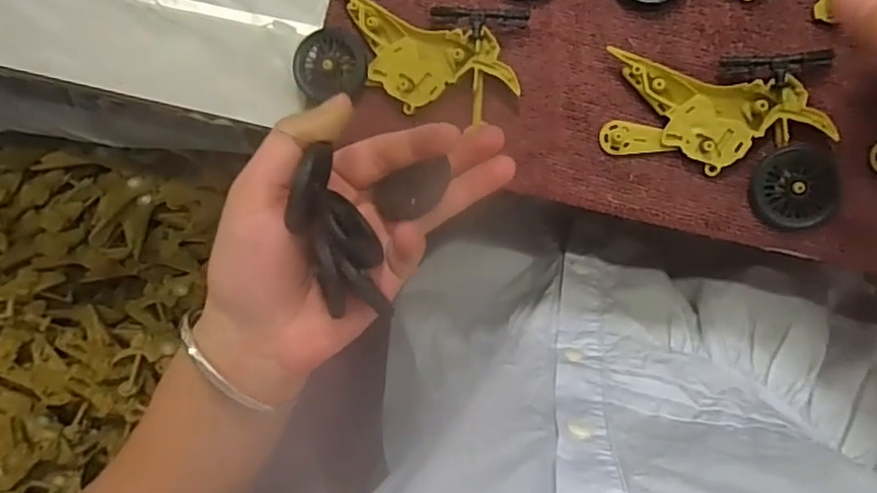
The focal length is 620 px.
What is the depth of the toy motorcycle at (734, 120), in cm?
29.1
